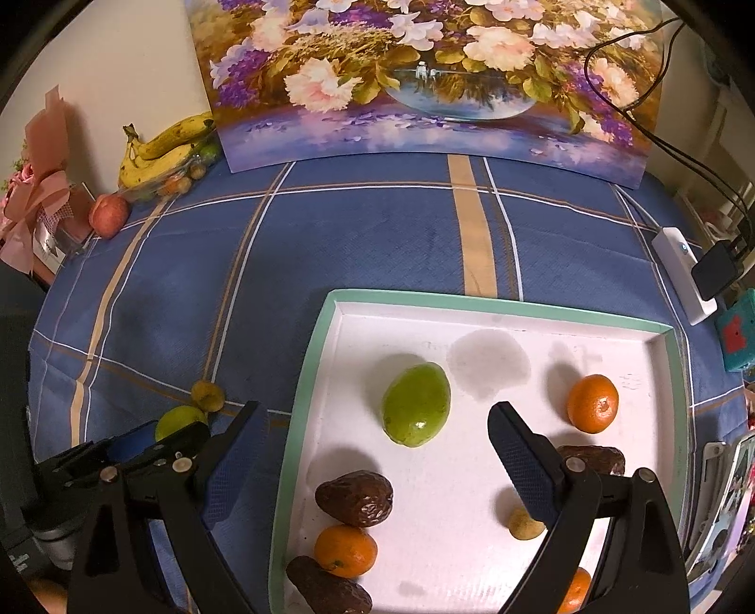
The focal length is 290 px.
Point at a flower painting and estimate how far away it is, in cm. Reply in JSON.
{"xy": [281, 88], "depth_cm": 23.9}
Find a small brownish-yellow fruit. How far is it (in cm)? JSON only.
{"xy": [208, 395], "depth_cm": 17.9}
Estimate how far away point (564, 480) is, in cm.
6.0
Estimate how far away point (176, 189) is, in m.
0.329
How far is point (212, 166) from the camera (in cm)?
35.4
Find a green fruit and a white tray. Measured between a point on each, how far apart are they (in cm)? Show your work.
Green fruit: pixel (418, 399), depth ≈ 15.0 cm
White tray: pixel (447, 550), depth ≈ 13.6 cm
Difference across the image ≈ 10.4 cm
Depth difference = 15.0 − 13.6 = 1.4 cm
Straight-line distance = √(difference across the image² + depth difference²) = √(10.4² + 1.4²) = 10.5 cm
